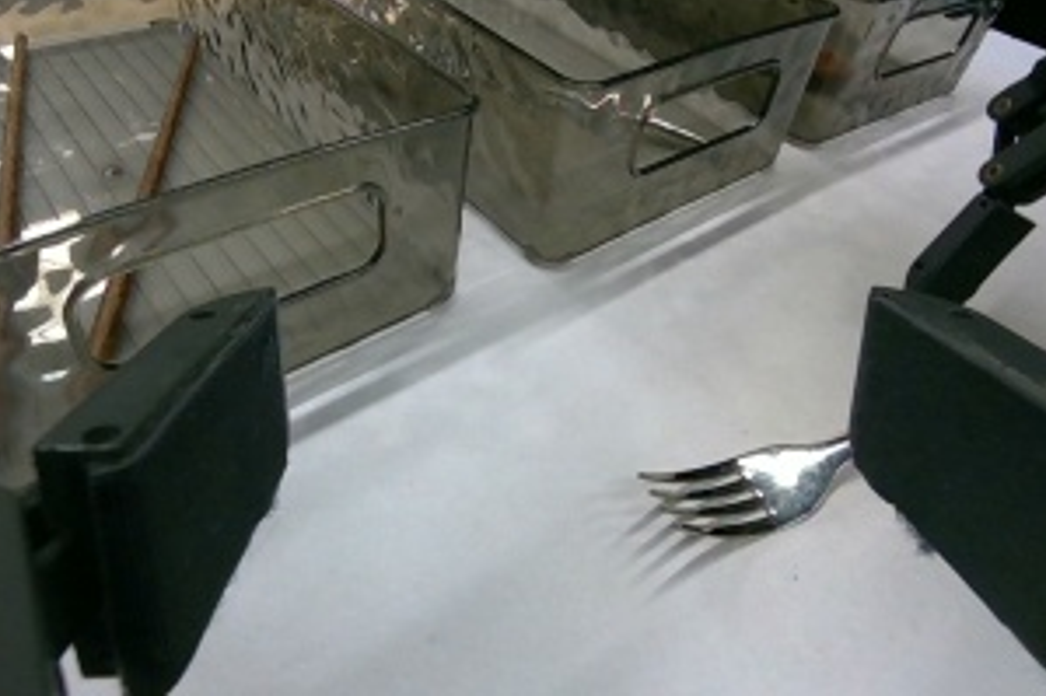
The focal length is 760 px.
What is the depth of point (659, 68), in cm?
25.1
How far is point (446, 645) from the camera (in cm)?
17.7
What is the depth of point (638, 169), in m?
0.282
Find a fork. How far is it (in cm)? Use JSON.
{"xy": [753, 494], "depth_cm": 21.7}
